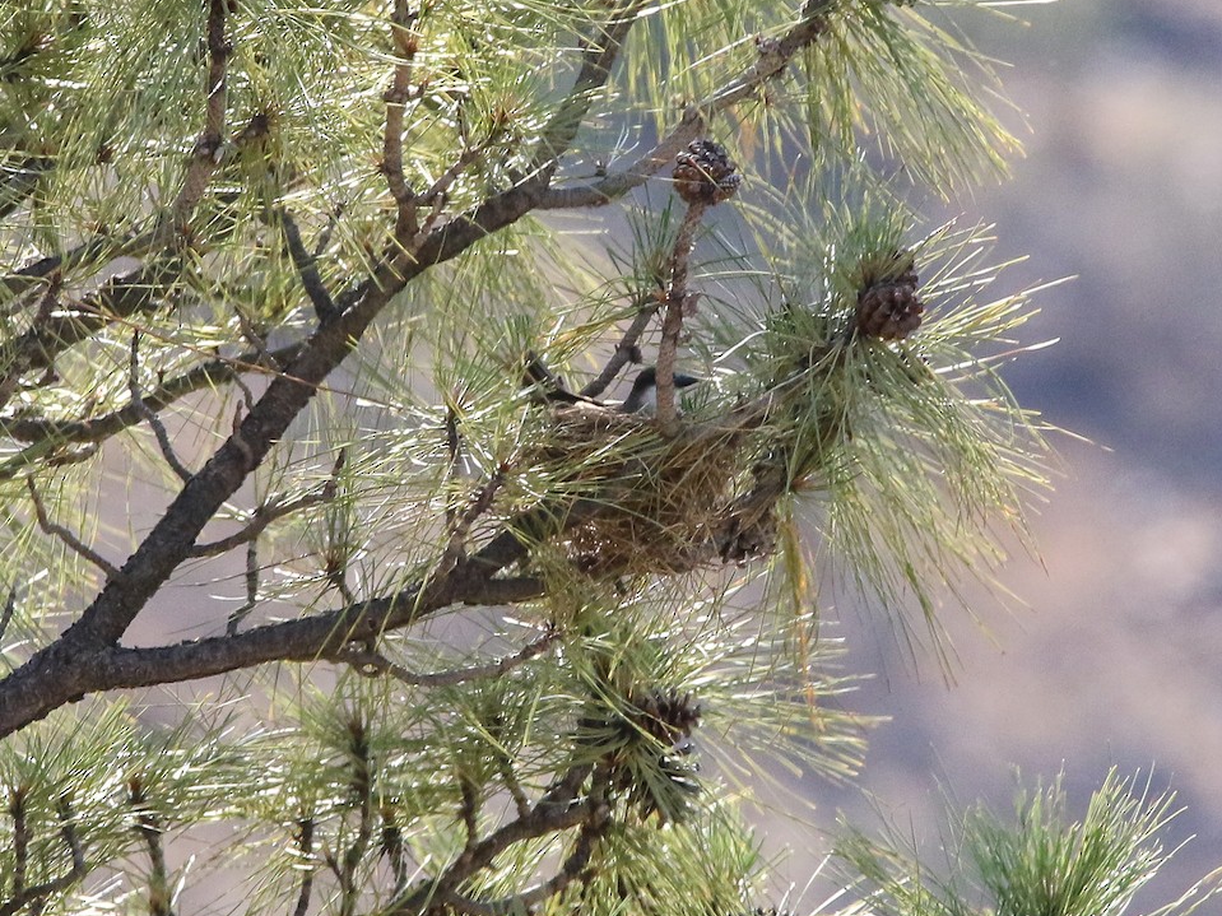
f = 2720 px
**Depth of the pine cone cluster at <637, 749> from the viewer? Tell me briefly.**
About 2.40 meters from the camera.

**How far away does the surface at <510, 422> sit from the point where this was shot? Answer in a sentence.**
It's about 2.21 meters away.

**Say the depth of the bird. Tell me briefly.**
About 2.23 meters from the camera.

